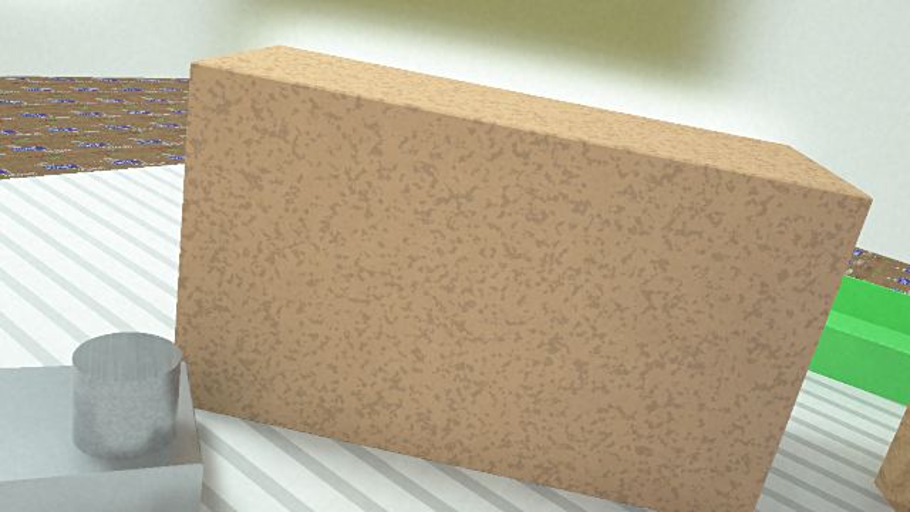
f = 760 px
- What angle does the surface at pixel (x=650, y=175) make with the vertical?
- 0°.
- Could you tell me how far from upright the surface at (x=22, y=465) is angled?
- 90°.
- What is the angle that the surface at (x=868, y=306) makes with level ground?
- 90°.
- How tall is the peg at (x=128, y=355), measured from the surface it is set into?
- 1.1 inches.
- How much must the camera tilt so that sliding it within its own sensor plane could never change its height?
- 70°.
